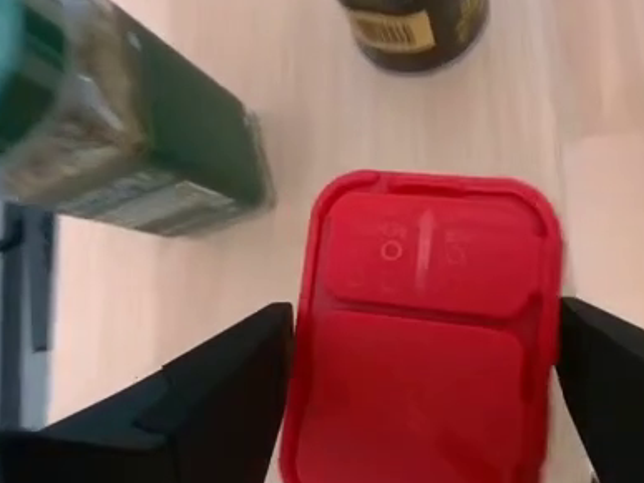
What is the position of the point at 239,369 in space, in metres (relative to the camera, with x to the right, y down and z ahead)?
(-0.011, 0.018, 0.077)

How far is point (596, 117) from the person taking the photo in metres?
0.299

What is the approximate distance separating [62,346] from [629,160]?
0.979 feet

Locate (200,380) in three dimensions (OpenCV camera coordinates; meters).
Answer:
(-0.016, 0.018, 0.072)

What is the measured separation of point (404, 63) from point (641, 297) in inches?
7.88

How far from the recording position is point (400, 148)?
185mm

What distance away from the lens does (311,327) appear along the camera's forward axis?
0.098 m

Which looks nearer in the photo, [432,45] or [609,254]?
[432,45]

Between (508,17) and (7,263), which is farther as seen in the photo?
(7,263)

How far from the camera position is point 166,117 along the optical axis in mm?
141

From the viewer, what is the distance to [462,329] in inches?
3.42

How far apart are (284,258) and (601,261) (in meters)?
0.195

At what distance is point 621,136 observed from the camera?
0.293 meters

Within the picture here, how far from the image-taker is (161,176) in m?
0.145

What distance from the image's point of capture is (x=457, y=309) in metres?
0.088

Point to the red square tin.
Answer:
(417, 341)

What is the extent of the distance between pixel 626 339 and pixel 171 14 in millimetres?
212

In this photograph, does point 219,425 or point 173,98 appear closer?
point 219,425
